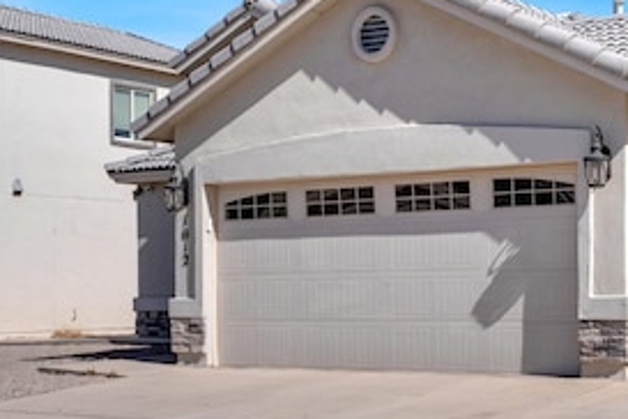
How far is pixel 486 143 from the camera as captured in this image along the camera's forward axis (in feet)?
55.6

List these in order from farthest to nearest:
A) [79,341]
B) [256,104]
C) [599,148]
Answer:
1. [79,341]
2. [256,104]
3. [599,148]

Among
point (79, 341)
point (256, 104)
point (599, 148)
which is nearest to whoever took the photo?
point (599, 148)

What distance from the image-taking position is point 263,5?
24.1 metres

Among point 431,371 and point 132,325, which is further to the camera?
point 132,325

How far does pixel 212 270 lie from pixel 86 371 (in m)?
2.18

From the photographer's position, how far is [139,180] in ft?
80.1

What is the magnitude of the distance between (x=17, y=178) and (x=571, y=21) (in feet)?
47.0

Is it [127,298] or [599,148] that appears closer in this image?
[599,148]

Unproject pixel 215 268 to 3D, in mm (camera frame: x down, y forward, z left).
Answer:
(813, 19741, 1355)

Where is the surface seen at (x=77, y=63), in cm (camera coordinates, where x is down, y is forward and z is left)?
(-317, 3201, 515)

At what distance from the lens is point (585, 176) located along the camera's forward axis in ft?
53.0

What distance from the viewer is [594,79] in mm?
16157

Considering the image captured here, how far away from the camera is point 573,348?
53.6 ft

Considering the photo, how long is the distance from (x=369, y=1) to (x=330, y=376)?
15.7ft

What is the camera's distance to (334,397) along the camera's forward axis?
15860 mm

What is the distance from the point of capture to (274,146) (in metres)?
18.9

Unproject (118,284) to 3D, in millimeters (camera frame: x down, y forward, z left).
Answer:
(1725, 32968, 4451)

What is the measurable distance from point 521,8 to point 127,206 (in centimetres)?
1629

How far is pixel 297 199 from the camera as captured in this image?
19010 millimetres

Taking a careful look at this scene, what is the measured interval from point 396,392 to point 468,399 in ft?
3.66

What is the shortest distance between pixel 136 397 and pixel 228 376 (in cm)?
176
